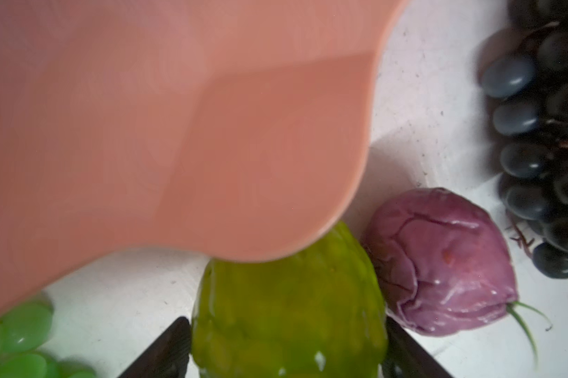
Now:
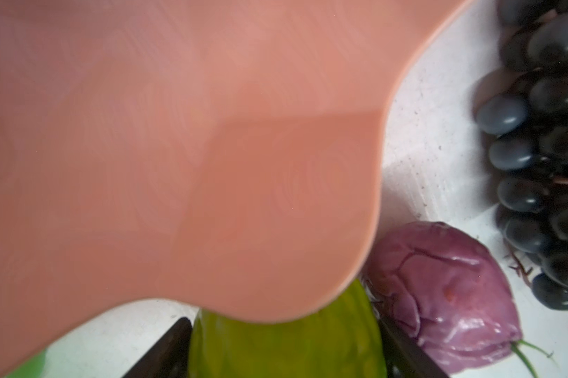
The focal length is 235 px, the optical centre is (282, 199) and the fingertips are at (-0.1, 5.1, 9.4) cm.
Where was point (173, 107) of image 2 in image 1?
[163, 61]
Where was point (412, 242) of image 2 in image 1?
[412, 207]
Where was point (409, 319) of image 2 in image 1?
[406, 283]
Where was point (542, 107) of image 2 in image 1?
[550, 64]
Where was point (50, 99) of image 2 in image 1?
[39, 53]
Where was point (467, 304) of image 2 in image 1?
[465, 266]
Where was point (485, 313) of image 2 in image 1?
[483, 275]
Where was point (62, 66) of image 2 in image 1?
[50, 20]
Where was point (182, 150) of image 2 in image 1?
[174, 103]
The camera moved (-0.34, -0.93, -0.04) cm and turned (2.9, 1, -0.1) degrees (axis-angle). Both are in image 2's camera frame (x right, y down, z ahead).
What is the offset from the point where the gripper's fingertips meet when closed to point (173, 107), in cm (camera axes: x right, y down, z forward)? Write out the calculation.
In image 1: (163, 61)
Lens distortion: small
Without the rotation = (163, 61) rotated by (-2.9, -1, 0.1) degrees = (161, 75)
Parallax in y = 75 - 107 = -32 px
Pixels from centre = 75 - 199 = -124 px
Depth = (focal length * move down - pixels from centre * move ahead) / parallax = (235 * (-0.93) - (-124) * (-0.04)) / (-32) = (-218.55 - 4.96) / (-32) = -223.51 / (-32) = 7.0 cm
Right of the camera ~ -3.3 cm
Down from the camera ~ -2.6 cm
Offset = (right, down, depth) - fingertips = (-3.3, -2.6, 7.0) - (-0.1, 5.1, 9.4) = (-3.2, -7.7, -2.4) cm
If I closed now, would that point be between the fingertips? no
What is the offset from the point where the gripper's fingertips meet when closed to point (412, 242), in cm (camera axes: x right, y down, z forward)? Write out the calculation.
In image 1: (412, 207)
Lens distortion: small
Without the rotation = (412, 207) rotated by (-2.9, -1, 0.1) degrees = (407, 219)
Parallax in y = 219 - 242 = -23 px
Pixels from centre = 219 - 199 = 20 px
Depth = (focal length * move down - pixels from centre * move ahead) / parallax = (235 * (-0.93) - 20 * (-0.04)) / (-23) = (-218.55 - (-0.8)) / (-23) = -217.75 / (-23) = 9.5 cm
Right of the camera = (x - centre x) * depth / focal length = (412 - 282) * 9.5 / 235 = 5.3 cm
Down from the camera = (y - centre y) * depth / focal length = (242 - 199) * 9.5 / 235 = 1.7 cm
Offset = (right, down, depth) - fingertips = (5.3, 1.7, 9.5) - (-0.1, 5.1, 9.4) = (5.4, -3.4, 0.1) cm
If I closed now, would that point be between the fingertips? no
